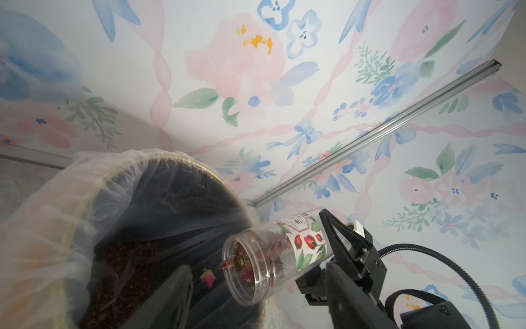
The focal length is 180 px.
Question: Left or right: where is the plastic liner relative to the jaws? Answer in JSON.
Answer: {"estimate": "left"}

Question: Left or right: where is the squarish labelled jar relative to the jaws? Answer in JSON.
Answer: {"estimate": "right"}

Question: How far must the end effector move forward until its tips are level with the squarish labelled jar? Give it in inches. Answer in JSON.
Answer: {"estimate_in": 2.9}

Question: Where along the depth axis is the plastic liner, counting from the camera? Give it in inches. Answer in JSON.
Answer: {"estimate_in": 10.1}

